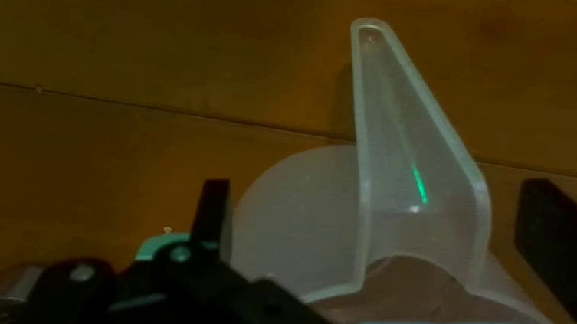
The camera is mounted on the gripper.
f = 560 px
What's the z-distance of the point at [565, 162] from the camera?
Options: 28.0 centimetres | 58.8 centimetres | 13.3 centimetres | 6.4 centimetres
28.0 centimetres

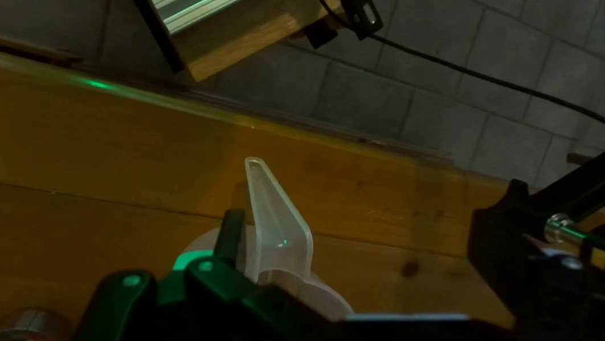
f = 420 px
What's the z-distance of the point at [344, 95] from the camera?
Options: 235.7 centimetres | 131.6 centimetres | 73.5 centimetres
131.6 centimetres

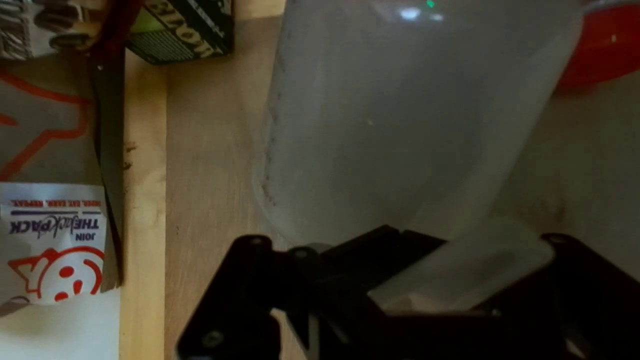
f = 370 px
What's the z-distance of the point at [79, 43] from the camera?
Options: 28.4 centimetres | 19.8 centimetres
19.8 centimetres

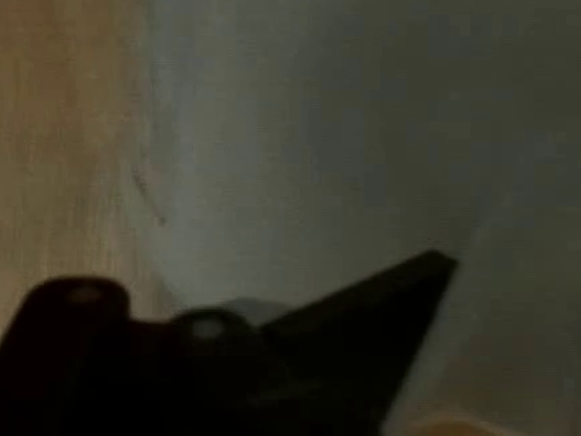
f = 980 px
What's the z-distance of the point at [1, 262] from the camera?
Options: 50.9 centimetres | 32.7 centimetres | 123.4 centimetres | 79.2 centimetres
32.7 centimetres

